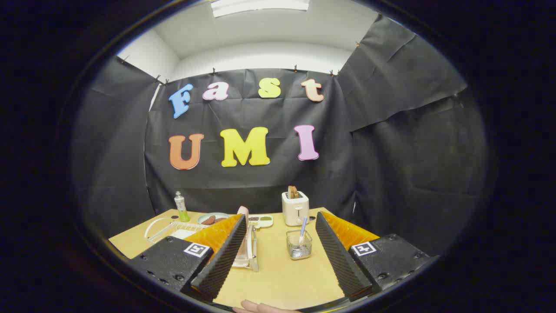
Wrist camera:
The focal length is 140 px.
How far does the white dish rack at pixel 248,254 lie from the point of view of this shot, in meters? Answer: roughly 0.297 meters
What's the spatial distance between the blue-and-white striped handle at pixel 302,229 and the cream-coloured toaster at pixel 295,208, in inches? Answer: roughly 8.3 inches
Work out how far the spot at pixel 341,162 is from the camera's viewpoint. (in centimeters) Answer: roughly 106.1 centimeters
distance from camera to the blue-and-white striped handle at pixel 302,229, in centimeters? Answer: roughly 43.1 centimeters
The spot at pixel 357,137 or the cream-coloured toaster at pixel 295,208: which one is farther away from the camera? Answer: the spot at pixel 357,137
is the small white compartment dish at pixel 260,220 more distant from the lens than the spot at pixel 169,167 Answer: nope
